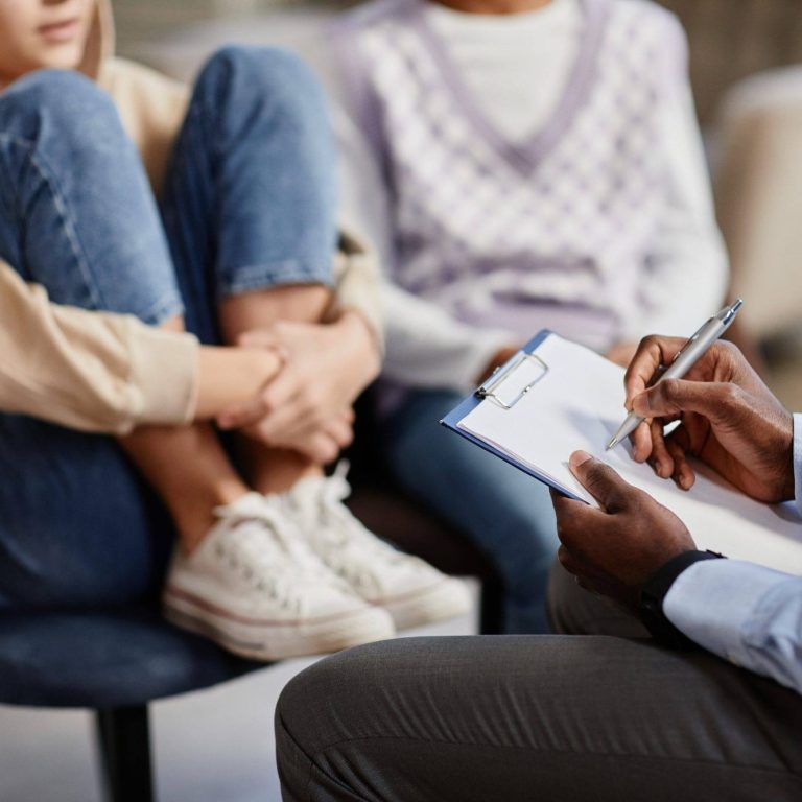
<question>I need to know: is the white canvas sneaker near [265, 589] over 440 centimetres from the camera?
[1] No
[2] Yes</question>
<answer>1</answer>
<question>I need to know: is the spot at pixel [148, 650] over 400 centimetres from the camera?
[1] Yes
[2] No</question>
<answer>2</answer>
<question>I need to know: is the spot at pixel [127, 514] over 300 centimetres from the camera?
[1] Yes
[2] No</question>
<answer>2</answer>
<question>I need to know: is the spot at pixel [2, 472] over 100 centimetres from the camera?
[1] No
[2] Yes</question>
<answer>2</answer>
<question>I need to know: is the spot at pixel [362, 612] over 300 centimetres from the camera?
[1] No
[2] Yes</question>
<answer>1</answer>
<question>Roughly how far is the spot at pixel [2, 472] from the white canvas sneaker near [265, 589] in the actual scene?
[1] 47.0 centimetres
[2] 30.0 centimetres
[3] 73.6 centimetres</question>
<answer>2</answer>
